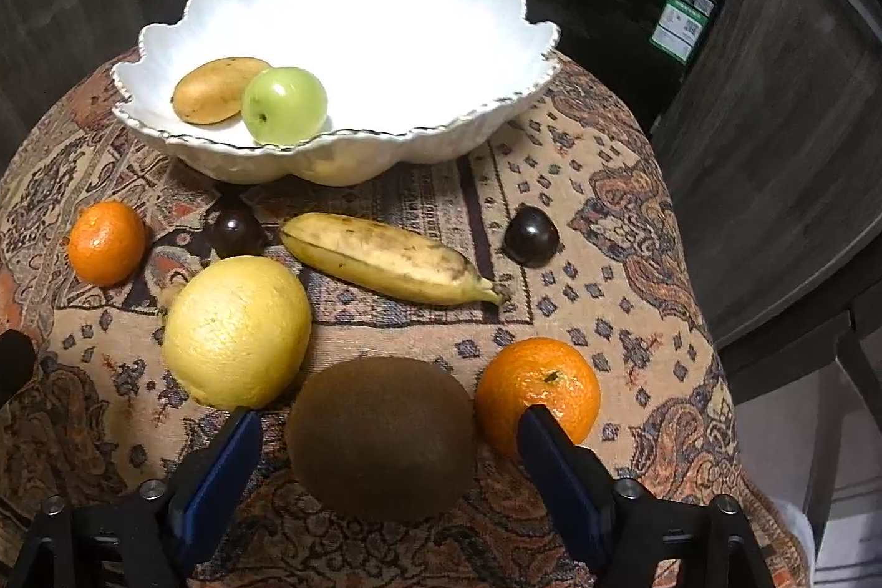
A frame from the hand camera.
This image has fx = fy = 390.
| camera depth of the banana at column 392, row 261 (centimeters) | 15.5 |
| the banana at column 392, row 261 span across (centimeters) | 2.9 |
| more remote of the white scalloped bowl at column 423, row 64 and the green apple at column 284, row 103 | white scalloped bowl |
